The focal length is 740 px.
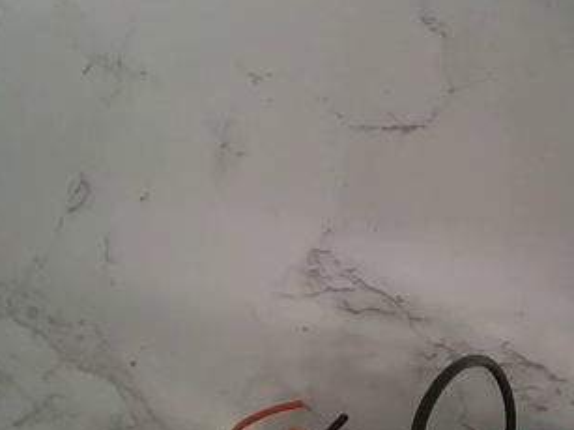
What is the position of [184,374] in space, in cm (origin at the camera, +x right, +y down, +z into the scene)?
(-2.7, 4.4, 20.5)

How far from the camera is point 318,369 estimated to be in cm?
17.8

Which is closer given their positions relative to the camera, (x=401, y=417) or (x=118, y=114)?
(x=401, y=417)

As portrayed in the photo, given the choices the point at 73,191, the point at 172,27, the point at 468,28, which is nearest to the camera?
the point at 468,28

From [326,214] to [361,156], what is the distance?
0.017 m

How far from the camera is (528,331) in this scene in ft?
0.477

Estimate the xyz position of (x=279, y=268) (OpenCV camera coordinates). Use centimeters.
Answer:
(-0.1, 1.3, 18.3)

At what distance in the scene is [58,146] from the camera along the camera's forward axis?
0.752 ft

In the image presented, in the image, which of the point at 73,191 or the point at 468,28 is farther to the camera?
the point at 73,191

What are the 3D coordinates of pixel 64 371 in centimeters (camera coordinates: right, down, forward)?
(-6.7, 4.8, 23.6)

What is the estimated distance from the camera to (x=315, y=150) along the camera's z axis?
0.175 metres

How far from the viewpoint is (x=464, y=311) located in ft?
0.505

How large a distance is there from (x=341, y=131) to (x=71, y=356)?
117 mm

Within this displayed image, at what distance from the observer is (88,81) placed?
0.219 metres

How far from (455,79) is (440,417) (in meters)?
0.074

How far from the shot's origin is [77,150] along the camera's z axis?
0.736 feet

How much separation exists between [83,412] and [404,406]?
112mm

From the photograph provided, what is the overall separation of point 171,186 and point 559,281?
10.7cm

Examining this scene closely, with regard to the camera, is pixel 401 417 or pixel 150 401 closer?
pixel 401 417

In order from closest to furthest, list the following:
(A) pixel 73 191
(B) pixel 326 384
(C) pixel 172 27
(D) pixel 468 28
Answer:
(D) pixel 468 28
(B) pixel 326 384
(C) pixel 172 27
(A) pixel 73 191

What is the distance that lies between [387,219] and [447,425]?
0.048 metres

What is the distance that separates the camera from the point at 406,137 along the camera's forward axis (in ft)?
0.525

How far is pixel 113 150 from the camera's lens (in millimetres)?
216
